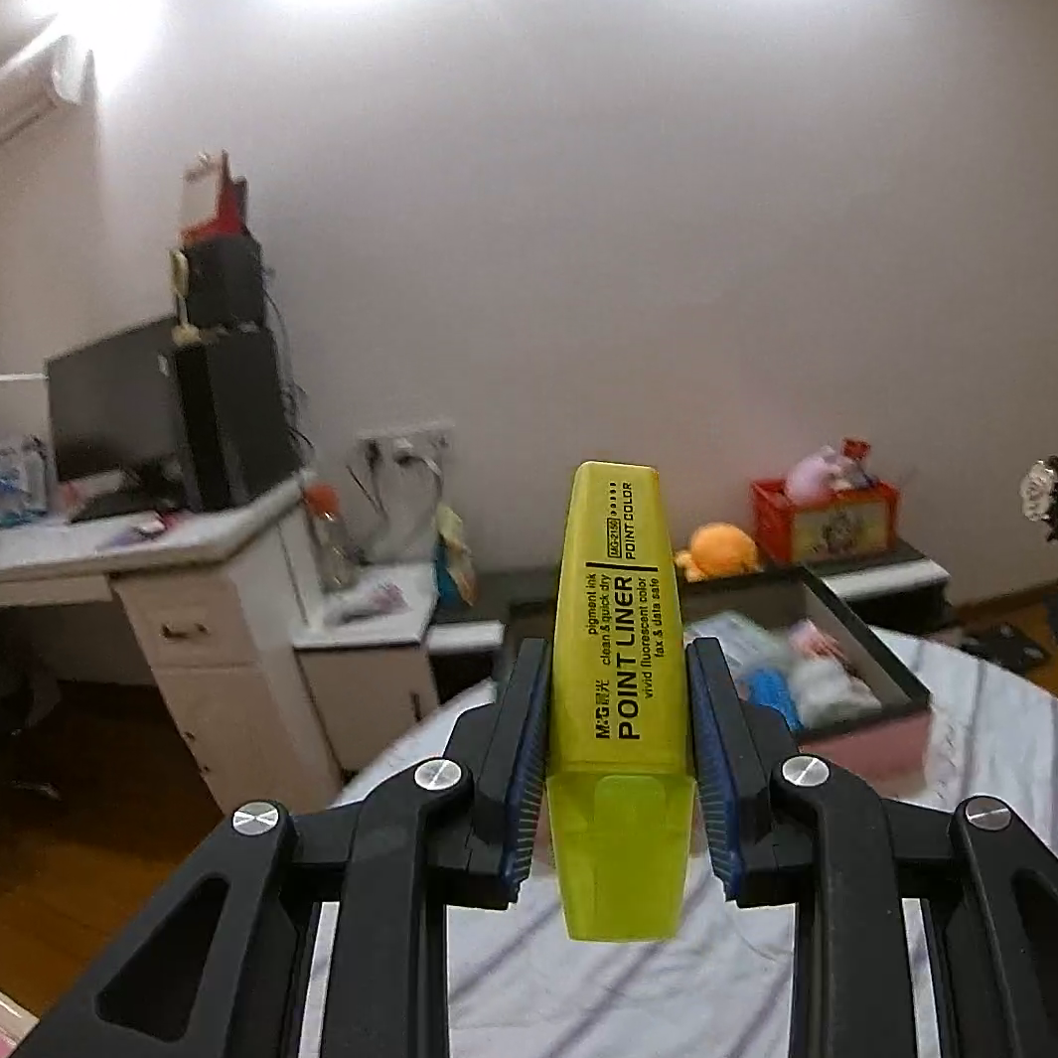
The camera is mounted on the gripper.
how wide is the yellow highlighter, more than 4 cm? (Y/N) N
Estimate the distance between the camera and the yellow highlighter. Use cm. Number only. 9.5
